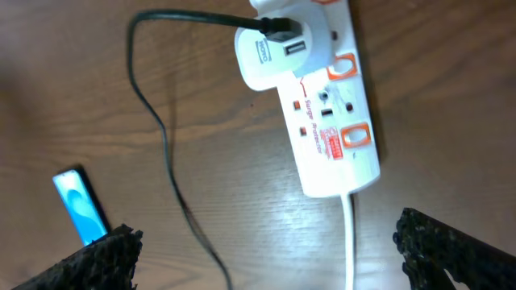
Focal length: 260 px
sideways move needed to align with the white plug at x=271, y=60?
Right: 1.0 centimetres.
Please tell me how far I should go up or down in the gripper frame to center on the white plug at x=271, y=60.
Up: 4.9 centimetres.
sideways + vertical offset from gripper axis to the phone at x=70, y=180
Left: 28.3 centimetres, down: 14.3 centimetres.
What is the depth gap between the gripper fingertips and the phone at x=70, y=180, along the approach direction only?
Roughly 26.1 centimetres.
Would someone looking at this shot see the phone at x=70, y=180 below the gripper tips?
No.
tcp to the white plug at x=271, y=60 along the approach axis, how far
Roughly 11.4 centimetres.
